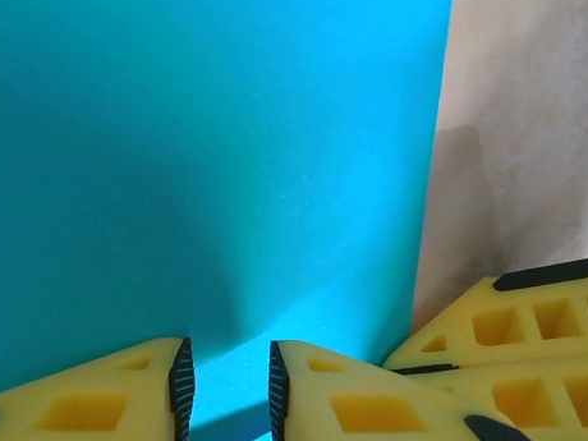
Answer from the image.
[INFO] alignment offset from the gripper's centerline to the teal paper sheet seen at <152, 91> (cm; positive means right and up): [-1.2, 5.0]
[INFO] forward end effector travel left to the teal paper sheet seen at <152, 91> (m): 0.005
